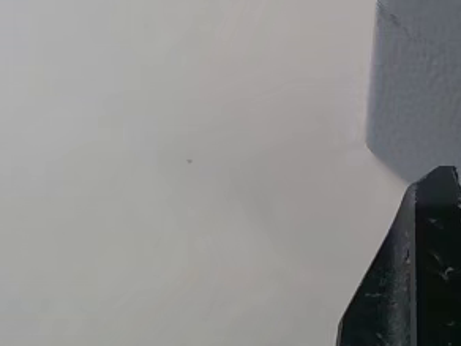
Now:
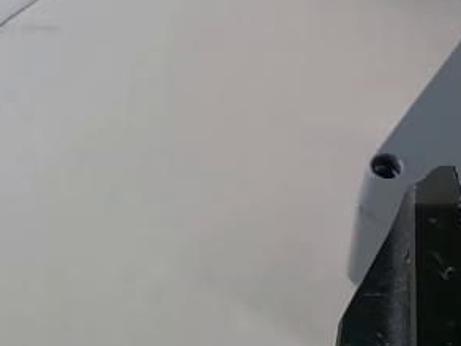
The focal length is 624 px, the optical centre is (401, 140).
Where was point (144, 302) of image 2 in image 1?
[88, 205]
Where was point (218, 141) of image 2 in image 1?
out of view
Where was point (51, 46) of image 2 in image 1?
out of view
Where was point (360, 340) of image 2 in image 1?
on the gripper
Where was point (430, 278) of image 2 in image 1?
on the gripper
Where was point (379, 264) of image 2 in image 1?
on the gripper
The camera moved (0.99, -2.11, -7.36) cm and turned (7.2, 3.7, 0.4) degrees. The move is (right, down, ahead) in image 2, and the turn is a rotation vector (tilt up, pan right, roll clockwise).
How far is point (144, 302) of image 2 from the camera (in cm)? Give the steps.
In image 1: (88, 205)
Lens distortion: small
With the camera's turn undone = (88, 205) rotated by (-7.2, -3.7, -0.4) degrees = (29, 292)
Parallax in x = 29 − 144 = -115 px
Pixels from centre = 29 − 401 = -372 px
Depth = (focal length × move right − pixels from centre × move ahead) ÷ parallax = (624 × 0.99 − (-372) × (-7.36)) ÷ (-115) = (617.76 − 2737.92) ÷ (-115) = -2120.16 ÷ (-115) = 18.4 cm
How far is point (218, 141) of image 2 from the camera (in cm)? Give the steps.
In image 1: out of view, so can't triangulate
Estimated depth ≈ 22.6 cm
